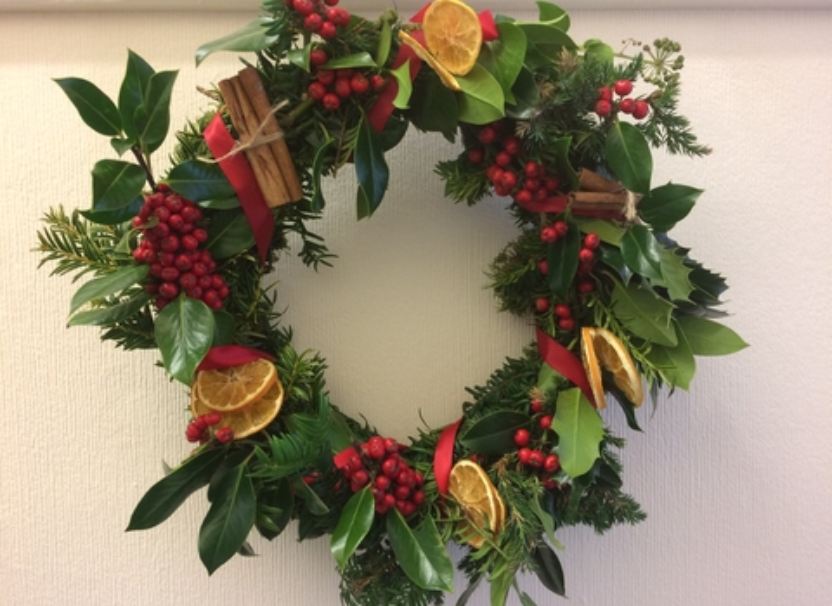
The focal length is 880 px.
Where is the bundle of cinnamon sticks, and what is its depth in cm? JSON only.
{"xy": [260, 137], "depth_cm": 55.8}
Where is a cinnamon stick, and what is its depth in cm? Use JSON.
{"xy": [271, 128], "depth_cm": 56.1}
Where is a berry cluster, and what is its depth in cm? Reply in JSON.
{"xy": [177, 250], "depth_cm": 54.9}
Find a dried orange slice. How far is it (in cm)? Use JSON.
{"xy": [245, 414], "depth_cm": 56.3}
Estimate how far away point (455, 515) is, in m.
0.58
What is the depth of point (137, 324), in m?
0.57
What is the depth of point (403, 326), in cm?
65.5
